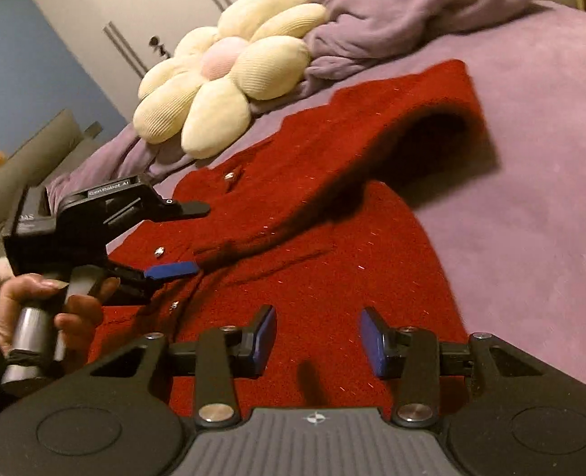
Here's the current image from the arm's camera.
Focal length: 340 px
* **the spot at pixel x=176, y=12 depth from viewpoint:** 176.2 centimeters
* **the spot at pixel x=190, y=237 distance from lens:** 39.9 centimeters
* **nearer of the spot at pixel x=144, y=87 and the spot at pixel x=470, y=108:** The spot at pixel x=470, y=108
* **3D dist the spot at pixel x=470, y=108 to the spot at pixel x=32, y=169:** 191.5 centimeters
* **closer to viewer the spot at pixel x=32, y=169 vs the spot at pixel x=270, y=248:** The spot at pixel x=270, y=248
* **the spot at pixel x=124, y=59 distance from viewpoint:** 200.4 centimeters
